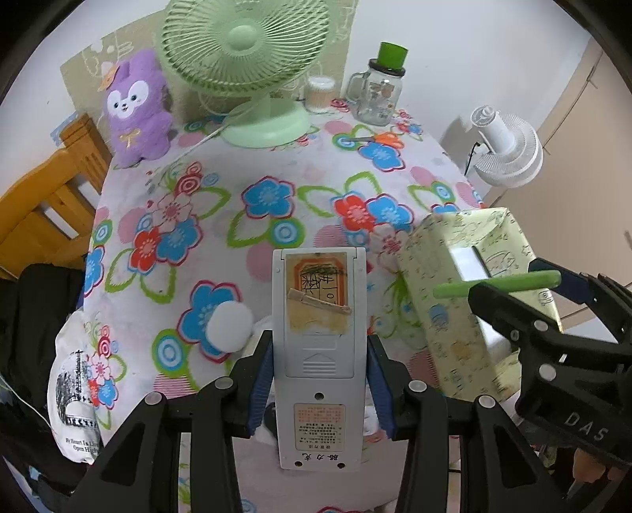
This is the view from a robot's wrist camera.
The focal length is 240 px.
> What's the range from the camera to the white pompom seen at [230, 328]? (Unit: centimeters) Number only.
23.4
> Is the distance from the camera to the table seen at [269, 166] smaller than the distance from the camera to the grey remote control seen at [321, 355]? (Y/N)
N
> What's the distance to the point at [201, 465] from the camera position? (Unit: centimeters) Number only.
4.0
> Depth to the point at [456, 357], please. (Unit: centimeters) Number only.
20.4
